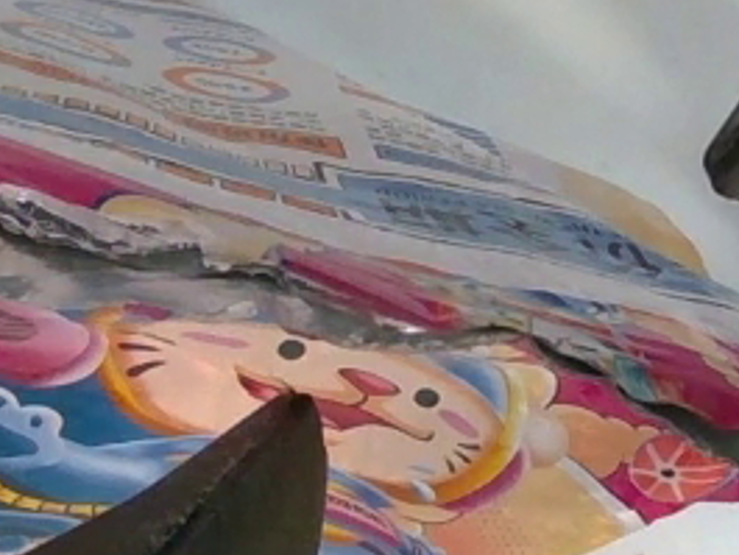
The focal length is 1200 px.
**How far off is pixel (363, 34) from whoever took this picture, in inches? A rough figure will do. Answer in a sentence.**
It's roughly 19 inches from the lens.

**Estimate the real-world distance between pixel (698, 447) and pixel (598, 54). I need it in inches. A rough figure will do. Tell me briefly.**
15 inches or so.

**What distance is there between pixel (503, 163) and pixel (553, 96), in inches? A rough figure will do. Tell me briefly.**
Looks like 11 inches.

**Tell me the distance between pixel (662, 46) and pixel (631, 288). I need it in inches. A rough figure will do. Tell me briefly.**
roughly 15 inches

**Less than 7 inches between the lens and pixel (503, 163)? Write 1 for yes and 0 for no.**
0

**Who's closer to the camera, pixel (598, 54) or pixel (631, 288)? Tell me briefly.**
Pixel (631, 288), it seems.

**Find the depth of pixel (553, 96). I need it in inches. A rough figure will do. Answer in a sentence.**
It's 20 inches away.

